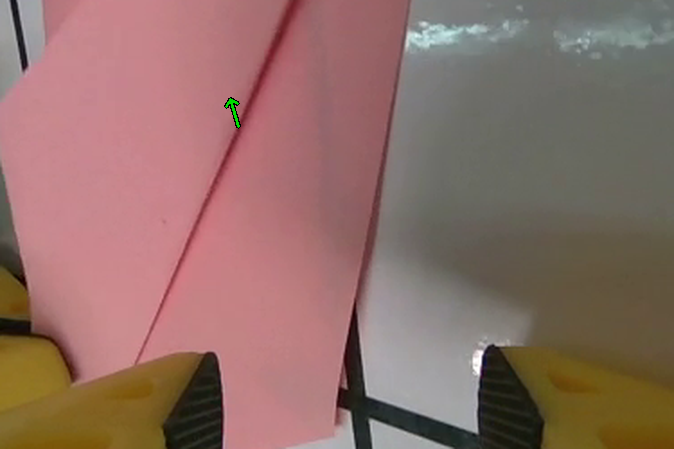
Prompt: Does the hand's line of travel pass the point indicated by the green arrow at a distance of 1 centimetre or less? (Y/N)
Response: N.

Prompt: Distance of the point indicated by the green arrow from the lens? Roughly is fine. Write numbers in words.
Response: Twelve centimetres.

